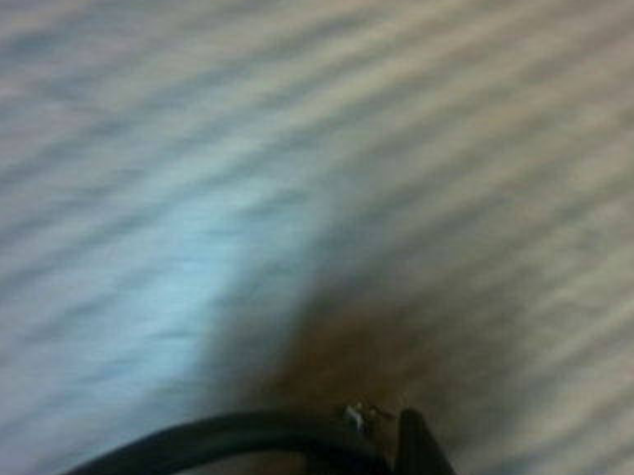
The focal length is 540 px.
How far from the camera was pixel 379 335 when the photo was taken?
0.349ft

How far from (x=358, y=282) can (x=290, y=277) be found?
0.044 ft

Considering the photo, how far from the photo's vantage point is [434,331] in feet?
0.350

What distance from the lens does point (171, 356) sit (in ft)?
0.345

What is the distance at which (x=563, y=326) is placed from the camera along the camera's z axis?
10.7 centimetres

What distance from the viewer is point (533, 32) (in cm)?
11.6

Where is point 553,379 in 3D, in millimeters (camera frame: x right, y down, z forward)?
(49, 30, 106)

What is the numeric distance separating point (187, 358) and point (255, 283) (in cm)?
1.9

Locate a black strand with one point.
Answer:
[181,449]

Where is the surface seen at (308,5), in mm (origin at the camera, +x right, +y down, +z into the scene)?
(-1, -49, 116)

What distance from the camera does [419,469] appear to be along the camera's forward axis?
0.068 meters

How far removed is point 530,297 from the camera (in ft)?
0.355

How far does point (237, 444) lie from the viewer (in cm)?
10.0

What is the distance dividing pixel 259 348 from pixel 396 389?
2.8 centimetres

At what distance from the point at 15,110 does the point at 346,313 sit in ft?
0.245
